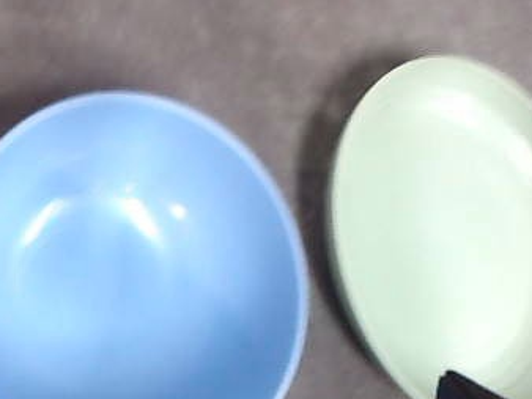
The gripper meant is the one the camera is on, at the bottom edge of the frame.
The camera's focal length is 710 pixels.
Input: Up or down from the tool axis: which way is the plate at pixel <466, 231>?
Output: down
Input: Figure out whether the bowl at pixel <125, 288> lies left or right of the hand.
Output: left
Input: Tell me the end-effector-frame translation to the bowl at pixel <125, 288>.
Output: left by 2.2 cm, down by 5.8 cm, forward by 16.4 cm
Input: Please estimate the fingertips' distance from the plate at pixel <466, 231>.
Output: 31.6 cm
